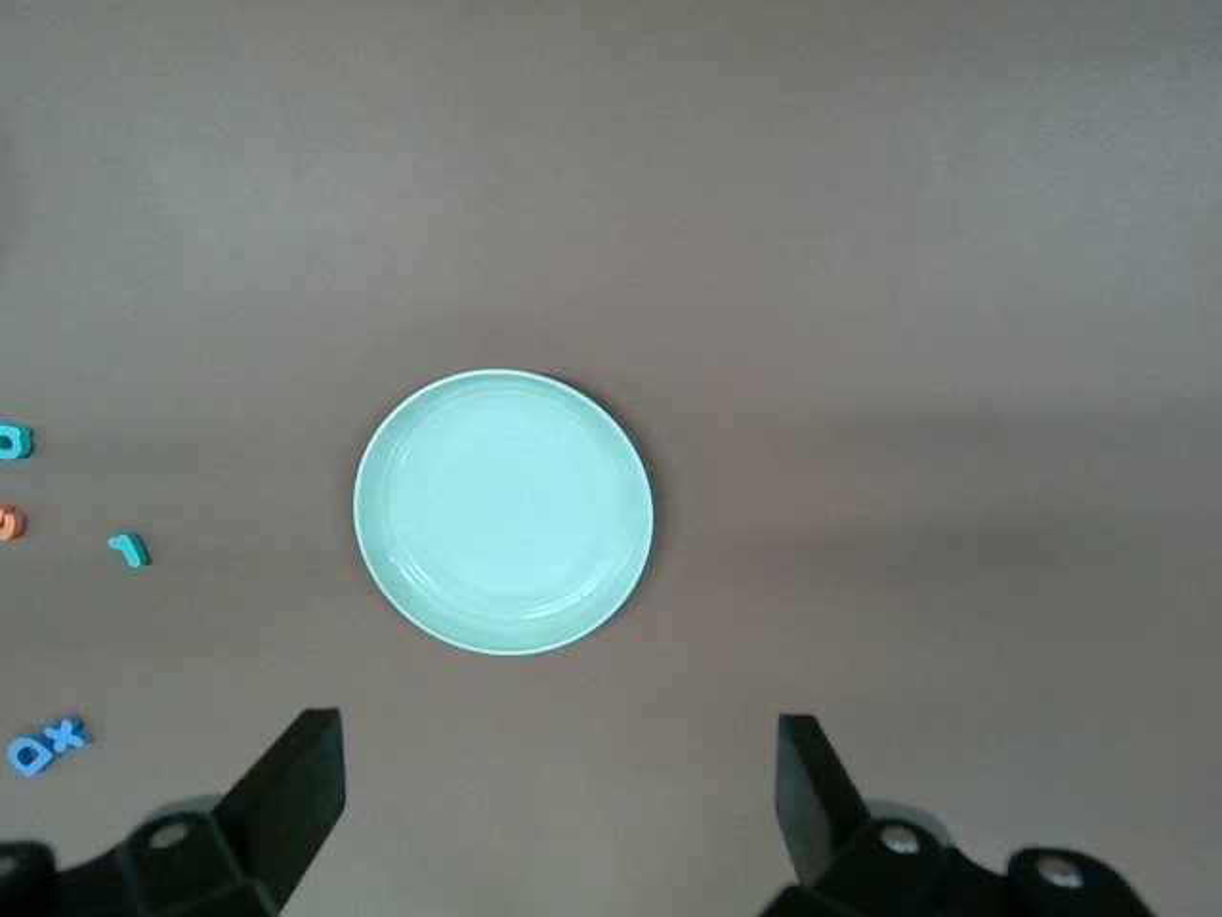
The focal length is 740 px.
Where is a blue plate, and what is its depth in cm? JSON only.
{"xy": [503, 507], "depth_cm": 50.8}
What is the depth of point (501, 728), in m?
0.56
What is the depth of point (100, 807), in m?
0.58
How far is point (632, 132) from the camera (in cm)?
45.4
